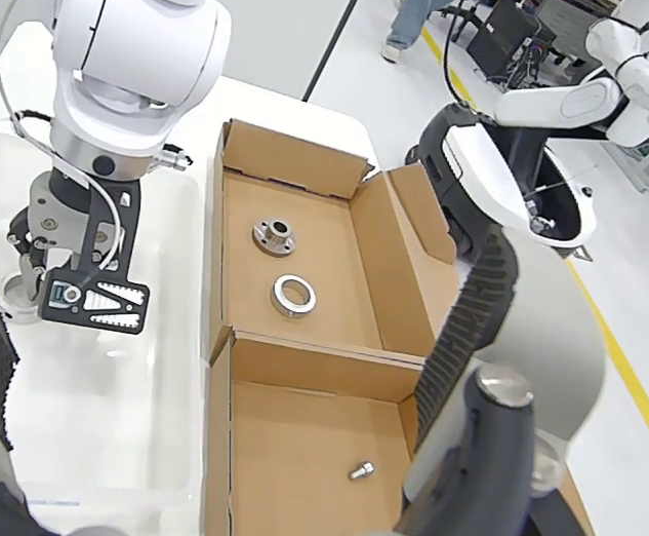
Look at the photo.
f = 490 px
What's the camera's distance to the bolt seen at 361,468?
~46.1cm
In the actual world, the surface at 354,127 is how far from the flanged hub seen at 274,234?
~37.4cm
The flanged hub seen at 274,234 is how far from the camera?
~59.1cm
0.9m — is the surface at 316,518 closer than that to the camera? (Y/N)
Y
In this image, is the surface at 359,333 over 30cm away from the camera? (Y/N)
Y
